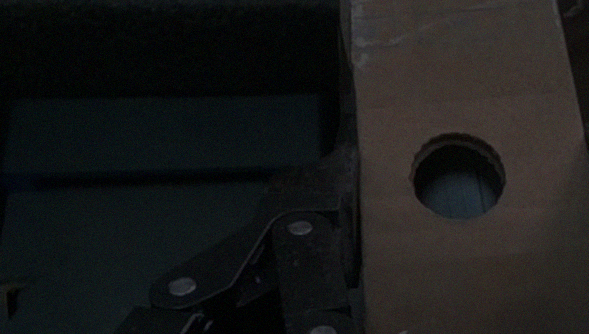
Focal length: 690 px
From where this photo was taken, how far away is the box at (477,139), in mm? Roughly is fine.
Approximately 141 mm.
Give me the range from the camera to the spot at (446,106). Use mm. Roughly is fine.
It's about 144 mm away.
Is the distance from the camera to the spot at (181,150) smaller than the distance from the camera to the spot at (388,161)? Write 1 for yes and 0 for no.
0
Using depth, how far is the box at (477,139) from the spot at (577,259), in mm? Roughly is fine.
Around 32 mm.
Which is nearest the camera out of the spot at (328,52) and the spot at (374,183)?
The spot at (374,183).
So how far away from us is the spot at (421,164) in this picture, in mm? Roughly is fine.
About 146 mm.
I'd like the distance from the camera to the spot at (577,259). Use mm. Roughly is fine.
The depth is 128 mm.
